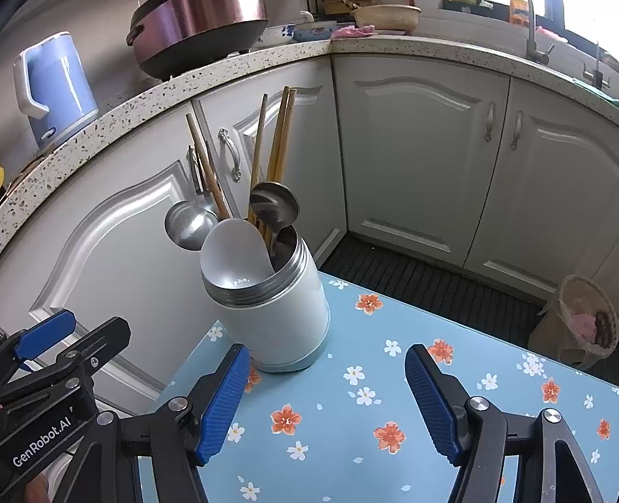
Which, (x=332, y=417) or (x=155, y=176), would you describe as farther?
(x=155, y=176)

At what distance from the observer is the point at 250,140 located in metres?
0.498

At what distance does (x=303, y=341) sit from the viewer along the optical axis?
22.9cm

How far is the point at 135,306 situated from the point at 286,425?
0.316 m

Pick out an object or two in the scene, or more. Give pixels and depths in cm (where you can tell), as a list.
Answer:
- blue kettle (54, 84)
- blue flowered table (365, 451): 19.0 cm
- white metal-rimmed holder jar (276, 319): 19.7 cm
- basket (586, 319)
- cooker pot (198, 24)
- white plastic spoon (235, 253): 20.4 cm

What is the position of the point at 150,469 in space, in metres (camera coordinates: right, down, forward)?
(-0.180, 0.228, 0.186)

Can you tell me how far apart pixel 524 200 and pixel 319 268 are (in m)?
0.696

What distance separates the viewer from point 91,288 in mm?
300

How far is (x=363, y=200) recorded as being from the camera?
3.004ft

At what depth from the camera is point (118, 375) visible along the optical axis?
35.9 centimetres

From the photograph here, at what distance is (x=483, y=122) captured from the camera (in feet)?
1.661

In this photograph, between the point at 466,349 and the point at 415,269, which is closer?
the point at 466,349

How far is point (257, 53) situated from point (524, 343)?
107.8 cm

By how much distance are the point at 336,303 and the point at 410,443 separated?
0.176m

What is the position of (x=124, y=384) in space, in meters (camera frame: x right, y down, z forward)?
(-0.344, 0.230, 0.367)

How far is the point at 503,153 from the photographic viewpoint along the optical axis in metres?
0.522

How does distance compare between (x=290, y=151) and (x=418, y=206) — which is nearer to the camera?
(x=290, y=151)

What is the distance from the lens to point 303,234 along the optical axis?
79.2 cm
